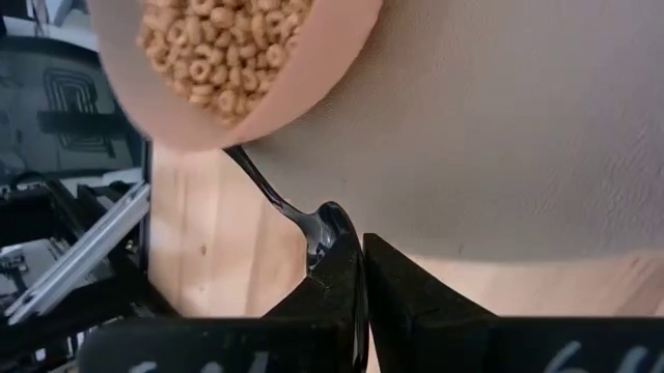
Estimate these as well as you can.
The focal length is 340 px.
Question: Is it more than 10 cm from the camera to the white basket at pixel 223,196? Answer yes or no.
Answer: I can't spot any white basket.

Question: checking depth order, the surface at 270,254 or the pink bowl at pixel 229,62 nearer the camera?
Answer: The pink bowl at pixel 229,62

